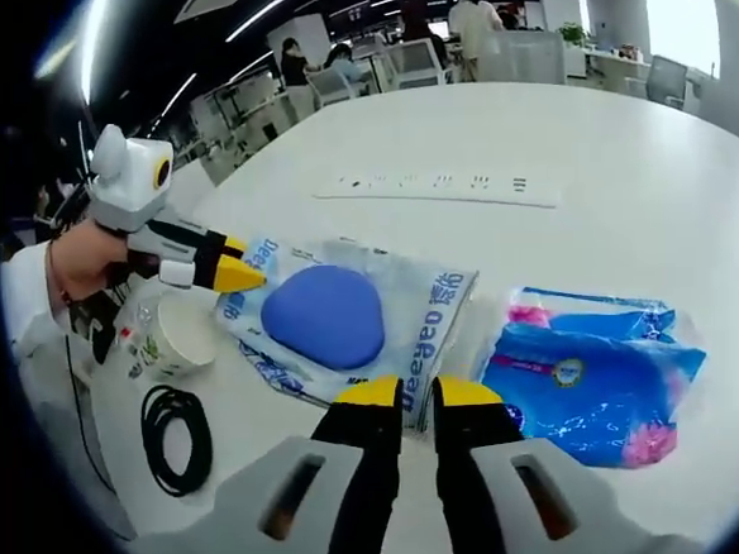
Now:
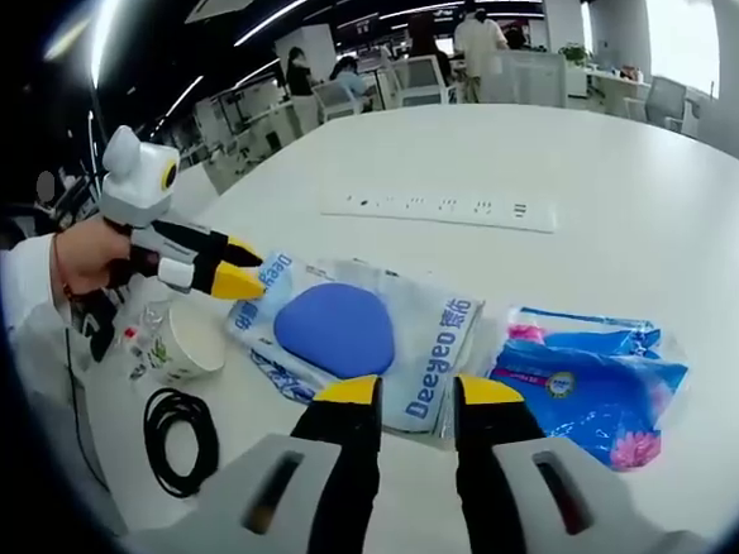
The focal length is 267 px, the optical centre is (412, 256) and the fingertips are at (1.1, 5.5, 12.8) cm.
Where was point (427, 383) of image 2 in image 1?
[413, 371]
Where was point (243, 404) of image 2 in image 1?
[234, 398]
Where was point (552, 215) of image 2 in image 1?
[555, 189]
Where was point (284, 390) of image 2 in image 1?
[271, 381]
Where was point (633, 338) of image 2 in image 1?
[646, 320]
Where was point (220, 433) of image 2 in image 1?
[212, 429]
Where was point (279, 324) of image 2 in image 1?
[266, 312]
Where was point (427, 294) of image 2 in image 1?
[416, 270]
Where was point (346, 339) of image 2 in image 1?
[333, 324]
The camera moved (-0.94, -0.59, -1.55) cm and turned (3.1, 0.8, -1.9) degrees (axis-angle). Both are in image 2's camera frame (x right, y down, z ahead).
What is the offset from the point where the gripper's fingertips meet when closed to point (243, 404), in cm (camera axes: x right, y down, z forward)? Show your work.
In image 1: (234, 398)
Lens distortion: too large to triangulate
Depth ≈ 16.1 cm
Right of the camera ≈ -13.8 cm
Down from the camera ≈ 12.2 cm
Offset = (right, down, depth) - fingertips = (-13.8, 12.2, 16.1) - (1.1, 5.5, 12.8) = (-14.9, 6.7, 3.3) cm
Would closing now pinch that exact spot? no
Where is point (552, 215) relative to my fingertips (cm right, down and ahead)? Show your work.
In image 1: (555, 189)
Lens distortion: too large to triangulate
Depth ≈ 25.9 cm
Right of the camera ≈ 15.2 cm
Down from the camera ≈ -4.4 cm
Offset = (right, down, depth) - fingertips = (15.2, -4.4, 25.9) - (1.1, 5.5, 12.8) = (14.1, -9.9, 13.1) cm
Would closing now pinch that exact spot? no
